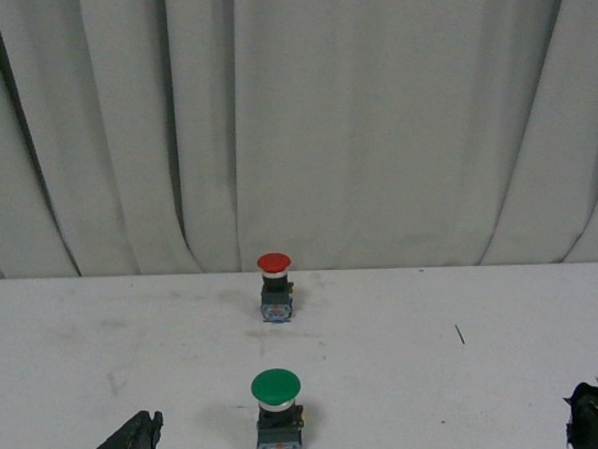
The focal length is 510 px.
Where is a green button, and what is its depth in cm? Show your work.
Pixel: (274, 388)
Edges: (252, 386), (299, 386)
Apparent size = 299 − 252 = 47 px
True size ≈ 3.6 cm
Depth = focal length × true size ÷ apparent size = 510 × 3.6 ÷ 47 = 39.1 cm
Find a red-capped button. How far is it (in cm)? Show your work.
Pixel: (274, 261)
Edges: (257, 263), (290, 263)
Apparent size = 290 − 257 = 33 px
True size ≈ 3.7 cm
Depth = focal length × true size ÷ apparent size = 510 × 3.7 ÷ 33 = 57.2 cm
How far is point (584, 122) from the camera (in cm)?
57.3
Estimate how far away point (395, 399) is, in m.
0.48
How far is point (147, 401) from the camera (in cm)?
49.1
